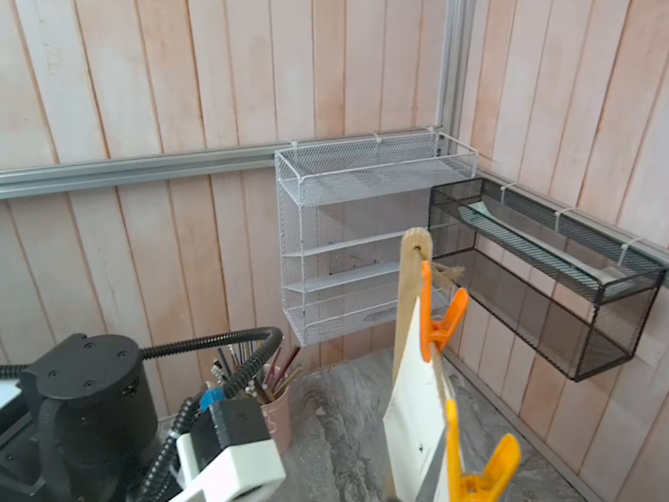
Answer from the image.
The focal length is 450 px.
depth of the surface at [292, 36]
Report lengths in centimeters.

69.8 cm.

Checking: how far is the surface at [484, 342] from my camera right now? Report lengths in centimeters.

I'd estimate 87.5 cm.

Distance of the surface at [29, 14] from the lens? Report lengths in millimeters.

About 574 mm from the camera.

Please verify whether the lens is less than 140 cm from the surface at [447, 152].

yes

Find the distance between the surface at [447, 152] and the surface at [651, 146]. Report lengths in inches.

I'd say 13.7 in.

